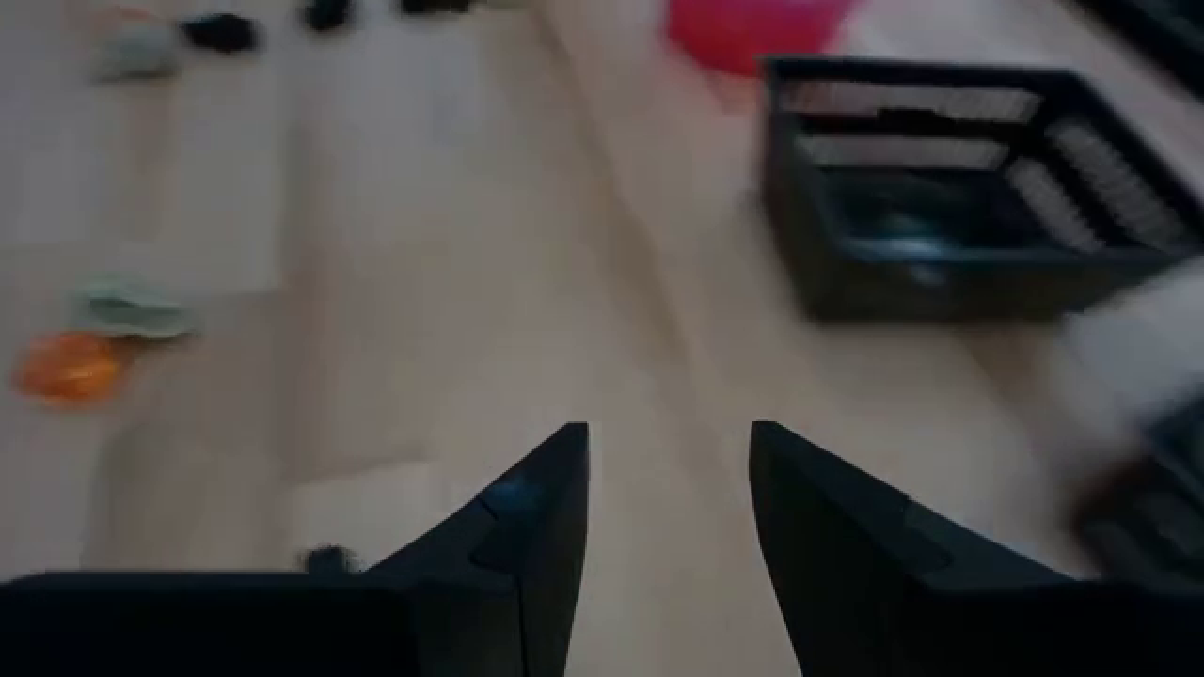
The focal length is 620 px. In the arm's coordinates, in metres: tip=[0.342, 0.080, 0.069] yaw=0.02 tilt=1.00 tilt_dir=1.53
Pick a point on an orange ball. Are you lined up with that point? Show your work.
Orange ball: at (68, 369)
Going straight down, the gripper lands at: (614, 576)
Error right in the image ≈ -0.168 m
Error up in the image ≈ 0.051 m
Image right, in the arm's axes = (cos(yaw), sin(yaw)) = (cos(0.02), sin(0.02)) = (1.000, 0.020)
Image up, in the arm's axes = (-sin(yaw), cos(yaw)) = (-0.020, 1.000)
Move = error right * image right + error up * image up = -0.168 * (1.000, 0.020) + 0.051 * (-0.020, 1.000) = (-0.169, 0.048) m
Goal = tip + move = (0.342, 0.080) + (-0.169, 0.048) = (0.173, 0.128) m
Length of the move = sqrt((-0.169)^2 + 0.048^2) = 0.176 m
Lined up (within 0.02 m)? 0.176 >= 0.02, so no
